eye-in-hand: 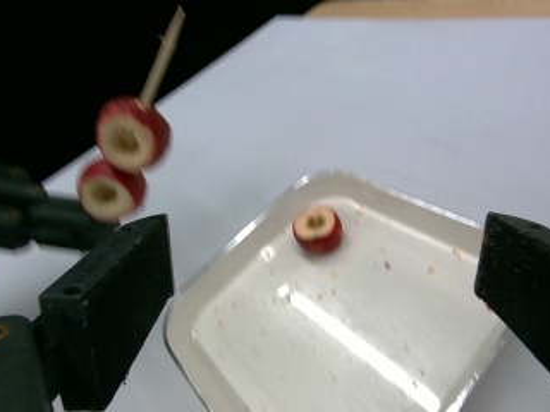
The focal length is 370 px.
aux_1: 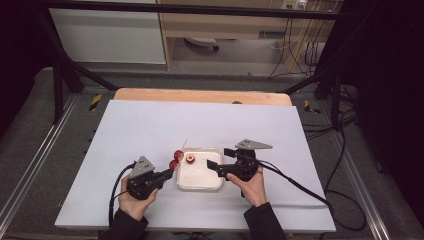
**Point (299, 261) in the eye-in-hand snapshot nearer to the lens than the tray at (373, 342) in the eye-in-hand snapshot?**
No

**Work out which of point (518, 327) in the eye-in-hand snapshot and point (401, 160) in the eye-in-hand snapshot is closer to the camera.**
Point (518, 327) in the eye-in-hand snapshot

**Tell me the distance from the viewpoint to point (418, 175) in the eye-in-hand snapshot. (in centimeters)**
24.3 cm

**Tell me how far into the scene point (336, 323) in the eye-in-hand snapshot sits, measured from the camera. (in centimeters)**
19.1 cm

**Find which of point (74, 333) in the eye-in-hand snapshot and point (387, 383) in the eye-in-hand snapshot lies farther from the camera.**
Point (387, 383) in the eye-in-hand snapshot

